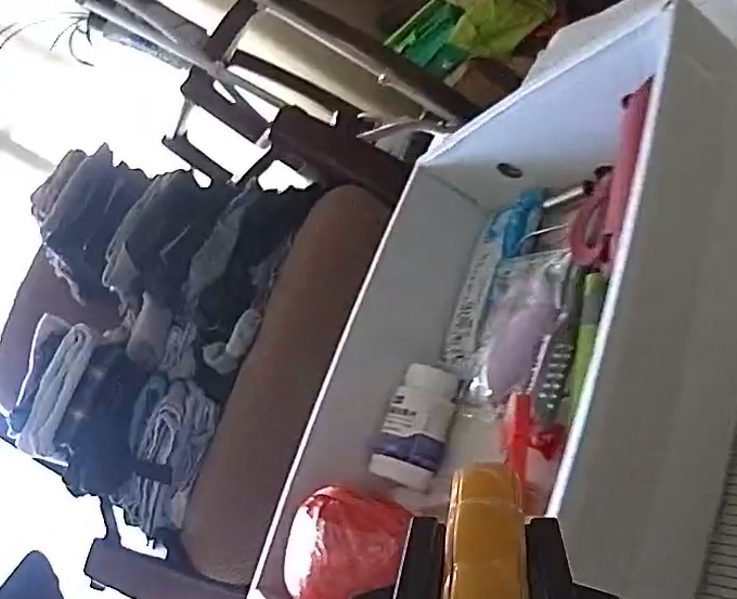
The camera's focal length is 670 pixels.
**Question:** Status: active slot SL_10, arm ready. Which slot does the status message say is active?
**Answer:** SL_10

**Question:** Distance from the white box at (701, 277) to the point at (395, 481)? Answer in cm. Tell me briefly.
**Answer:** 29.2 cm

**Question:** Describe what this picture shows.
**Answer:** A gripper is over a white box containing a bottle, a red bundle and various small items, beside a brown seat stacked with folded clothes.

**Question:** what depth is the white box at (701, 277) at
Answer in cm. Answer in a sentence.
**Answer:** The camera is 27.5 cm from the white box at (701, 277).

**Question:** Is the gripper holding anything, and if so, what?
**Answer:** A shiny yellow-orange object is between the gripper's dark jaws.

**Question:** Give me the difference in range between the point at (128, 435) and the point at (475, 326), the first being farther. Answer in cm. Tell me briefly.
**Answer:** 60.5 cm behind.

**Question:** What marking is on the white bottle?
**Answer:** A label with dark print and a purple-blue band

